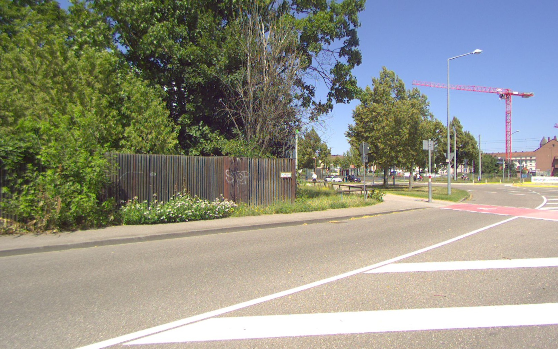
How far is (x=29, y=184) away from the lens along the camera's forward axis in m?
8.85

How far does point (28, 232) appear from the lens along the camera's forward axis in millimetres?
8071

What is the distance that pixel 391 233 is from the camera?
8.71 m

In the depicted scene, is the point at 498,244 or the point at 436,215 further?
the point at 436,215

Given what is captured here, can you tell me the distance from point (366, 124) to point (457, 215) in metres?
27.1

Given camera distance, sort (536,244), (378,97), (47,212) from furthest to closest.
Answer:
(378,97), (47,212), (536,244)

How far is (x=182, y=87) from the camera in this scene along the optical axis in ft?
53.6

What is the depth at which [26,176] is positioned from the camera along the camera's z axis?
8.74 meters

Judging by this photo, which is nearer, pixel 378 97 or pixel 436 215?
pixel 436 215

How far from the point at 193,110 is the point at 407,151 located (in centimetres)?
2198

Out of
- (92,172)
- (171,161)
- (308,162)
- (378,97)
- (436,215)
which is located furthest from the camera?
(308,162)

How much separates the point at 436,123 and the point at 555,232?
68.3ft

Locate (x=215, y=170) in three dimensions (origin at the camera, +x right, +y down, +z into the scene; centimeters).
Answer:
(-227, -15, 1218)

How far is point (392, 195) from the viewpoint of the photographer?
74.3 ft

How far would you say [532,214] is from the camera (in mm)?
12339

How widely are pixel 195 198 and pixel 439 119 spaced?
2337 centimetres

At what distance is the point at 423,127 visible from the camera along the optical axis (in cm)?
3003

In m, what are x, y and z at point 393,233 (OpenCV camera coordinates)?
(2.90, 1.43, 8.72)

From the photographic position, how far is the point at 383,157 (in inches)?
1423

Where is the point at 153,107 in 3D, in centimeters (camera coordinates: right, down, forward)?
(-410, -211, 1102)

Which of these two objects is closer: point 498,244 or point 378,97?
point 498,244

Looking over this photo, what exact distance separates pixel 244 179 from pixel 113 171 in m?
4.65

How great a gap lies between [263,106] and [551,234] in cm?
1073
